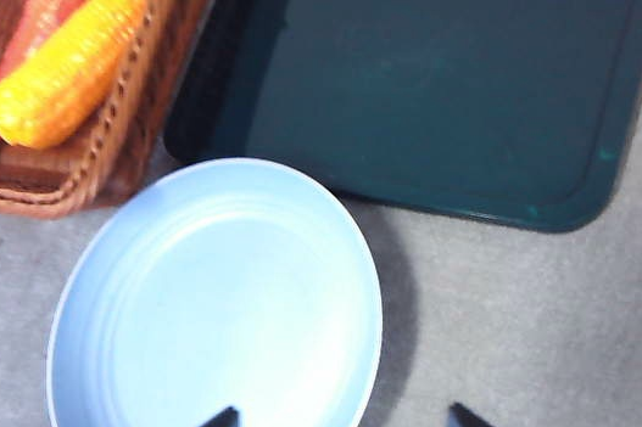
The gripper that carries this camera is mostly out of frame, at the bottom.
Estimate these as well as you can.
Whether the corn at <66, 67> is to the gripper's right. Yes or no? -> no
gripper has to go left to reach the plate at <217, 330>? Yes or no? -> yes
What's the distance from my viewpoint to the corn at <66, 67>? No need to be exact. -> That's 34 cm.
Given the gripper's current pointing direction, how far ahead of the fingertips is the plate at <217, 330>? No need to be exact. -> About 18 cm along the axis.
Which direction along the image's vertical axis must the gripper shift to point at the corn at <66, 67>? -> Up, in the image.
